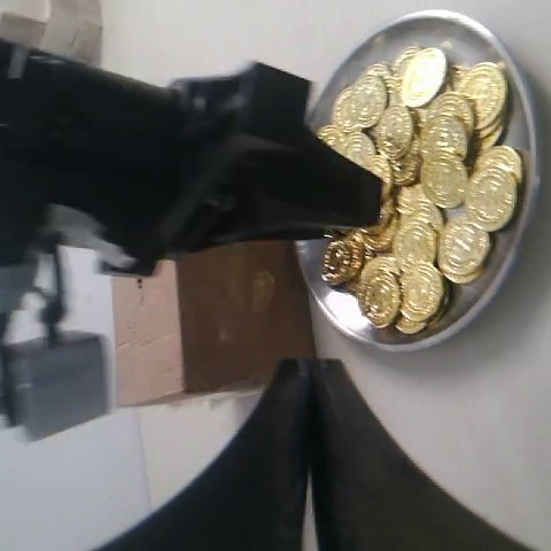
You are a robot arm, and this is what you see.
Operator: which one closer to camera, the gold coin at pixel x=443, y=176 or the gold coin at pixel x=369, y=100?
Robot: The gold coin at pixel x=443, y=176 is in front.
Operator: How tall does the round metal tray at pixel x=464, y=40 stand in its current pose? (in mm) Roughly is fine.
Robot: It stands 17 mm high.
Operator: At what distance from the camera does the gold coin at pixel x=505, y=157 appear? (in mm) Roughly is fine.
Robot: It's 287 mm away.
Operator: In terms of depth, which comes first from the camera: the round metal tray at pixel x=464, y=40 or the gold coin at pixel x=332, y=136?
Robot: It's the round metal tray.
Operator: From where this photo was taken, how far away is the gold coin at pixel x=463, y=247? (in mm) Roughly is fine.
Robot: 307 mm.
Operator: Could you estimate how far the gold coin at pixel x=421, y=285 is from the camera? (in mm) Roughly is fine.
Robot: 325 mm.
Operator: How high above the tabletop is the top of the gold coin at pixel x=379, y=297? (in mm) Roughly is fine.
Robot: It reaches 16 mm.
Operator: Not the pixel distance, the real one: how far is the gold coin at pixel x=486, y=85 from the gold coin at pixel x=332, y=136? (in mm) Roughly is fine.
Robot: Just about 128 mm.
